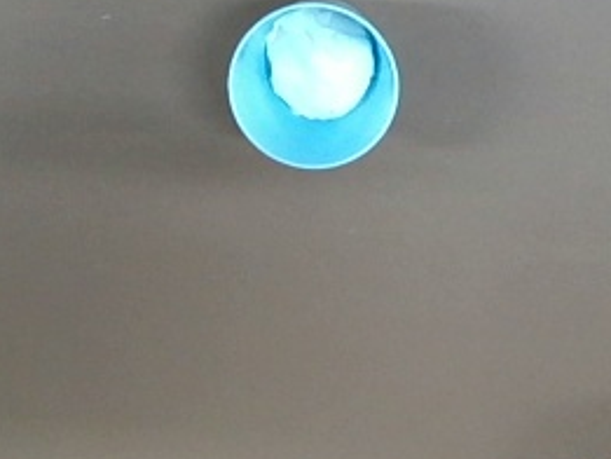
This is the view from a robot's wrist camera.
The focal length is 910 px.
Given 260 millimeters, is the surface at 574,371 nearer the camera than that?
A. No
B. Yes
A. No
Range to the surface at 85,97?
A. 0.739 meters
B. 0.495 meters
B. 0.495 meters
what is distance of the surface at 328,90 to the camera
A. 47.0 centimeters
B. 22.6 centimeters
A. 47.0 centimeters
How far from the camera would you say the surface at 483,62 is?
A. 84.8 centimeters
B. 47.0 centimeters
B. 47.0 centimeters
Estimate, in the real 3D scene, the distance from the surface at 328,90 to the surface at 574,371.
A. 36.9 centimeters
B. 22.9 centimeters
B. 22.9 centimeters
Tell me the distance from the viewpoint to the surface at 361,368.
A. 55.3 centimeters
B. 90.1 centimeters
A. 55.3 centimeters
